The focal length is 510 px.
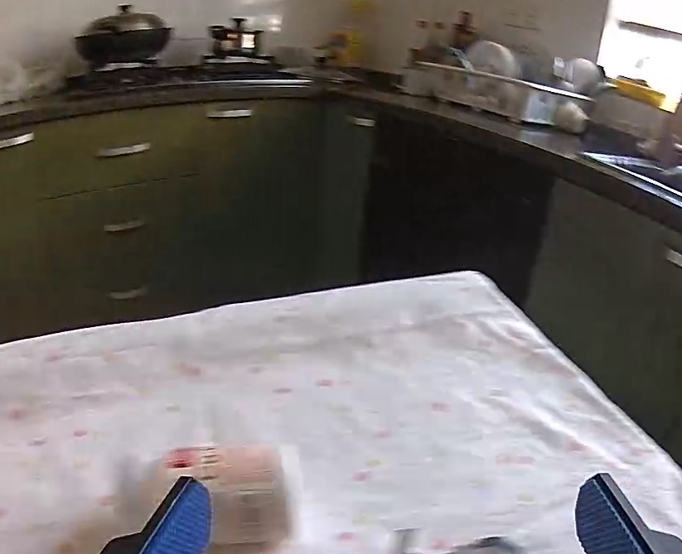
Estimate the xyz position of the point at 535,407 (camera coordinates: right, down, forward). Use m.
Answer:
(0.140, 0.091, 0.339)

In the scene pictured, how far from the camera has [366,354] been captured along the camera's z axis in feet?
1.23

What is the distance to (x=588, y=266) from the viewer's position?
33.50 inches

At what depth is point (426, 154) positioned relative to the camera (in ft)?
3.91

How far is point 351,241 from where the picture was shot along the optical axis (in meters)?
1.55

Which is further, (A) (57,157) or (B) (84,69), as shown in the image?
(B) (84,69)

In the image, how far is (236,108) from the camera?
55.70 inches

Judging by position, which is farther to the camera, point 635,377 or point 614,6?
point 614,6

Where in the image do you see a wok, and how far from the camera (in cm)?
[123,38], 129.0 cm

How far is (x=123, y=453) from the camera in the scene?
0.890ft

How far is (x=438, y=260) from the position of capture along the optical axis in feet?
4.00

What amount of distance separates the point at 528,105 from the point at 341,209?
644mm

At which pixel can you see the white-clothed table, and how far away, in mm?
[393,378], 358 mm

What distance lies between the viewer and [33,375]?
0.972 ft

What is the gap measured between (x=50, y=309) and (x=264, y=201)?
738 mm

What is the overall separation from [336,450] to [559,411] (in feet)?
0.55

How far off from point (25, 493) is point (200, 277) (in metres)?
1.37

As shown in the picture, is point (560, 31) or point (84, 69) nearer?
point (560, 31)

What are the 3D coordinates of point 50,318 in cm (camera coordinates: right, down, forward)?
(-87.7, 9.4, 135.4)
